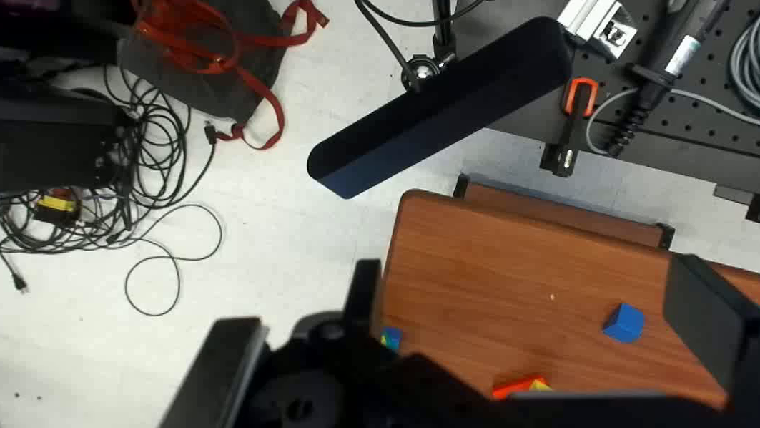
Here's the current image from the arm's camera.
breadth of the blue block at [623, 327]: 4cm
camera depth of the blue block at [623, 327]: 57cm
